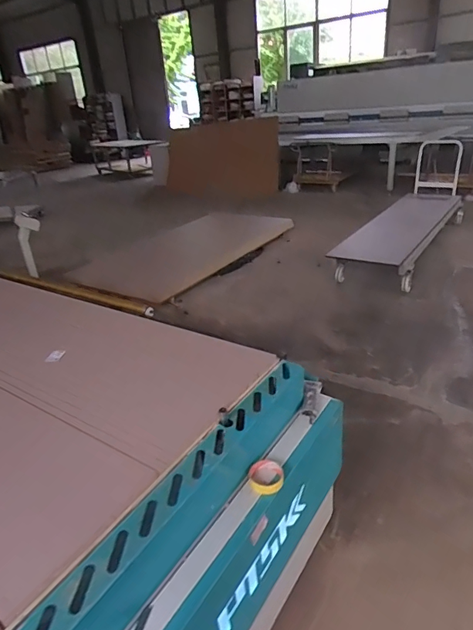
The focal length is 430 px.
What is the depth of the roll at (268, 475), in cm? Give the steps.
Edge pixels: (247, 477), (284, 477)
Actual size ≈ 8.8 cm
Apparent size = 284 − 247 = 37 px
Distance = focal length × actual size ÷ apparent size = 430 × 8.8 ÷ 37 = 102.3 cm
